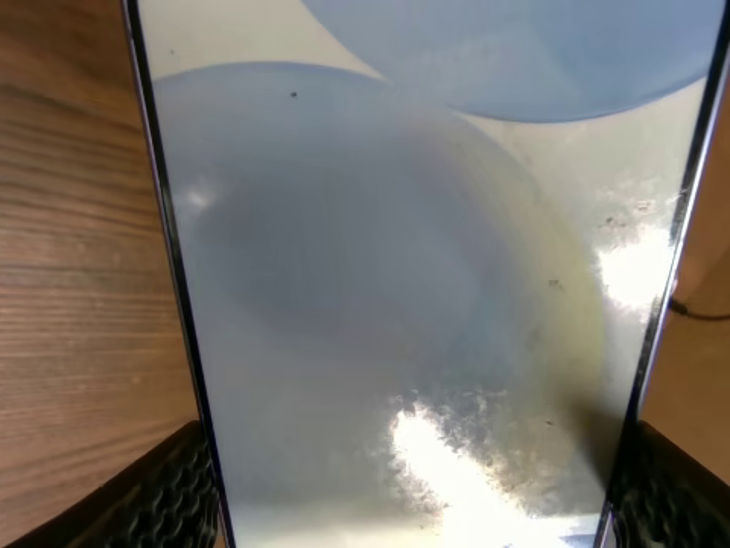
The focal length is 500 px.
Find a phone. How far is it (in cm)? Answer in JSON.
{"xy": [431, 157], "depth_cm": 6.7}
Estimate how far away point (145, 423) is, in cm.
24.7
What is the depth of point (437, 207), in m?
0.070
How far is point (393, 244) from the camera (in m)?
0.072
